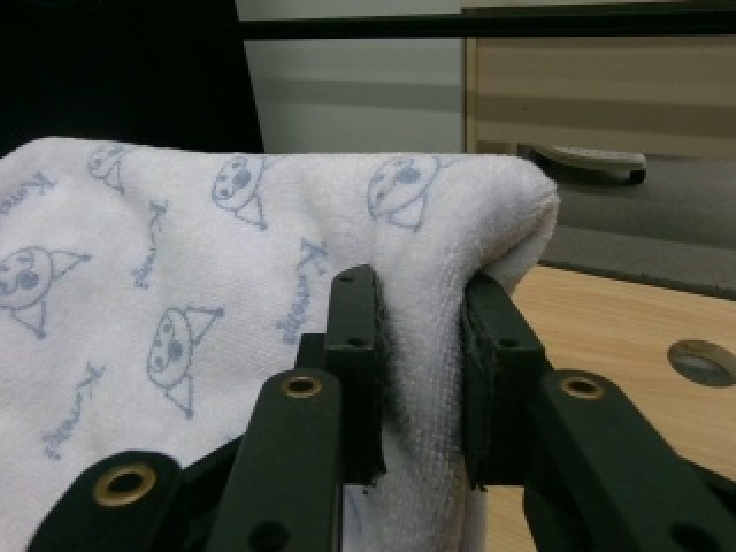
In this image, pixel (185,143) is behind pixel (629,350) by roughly 79 cm.
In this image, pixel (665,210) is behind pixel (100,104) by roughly 57 cm.
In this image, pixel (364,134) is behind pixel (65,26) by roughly 60 cm.
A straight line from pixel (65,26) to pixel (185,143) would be 33 cm long.
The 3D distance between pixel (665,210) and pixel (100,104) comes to 159 cm.
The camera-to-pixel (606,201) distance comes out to 165 cm.
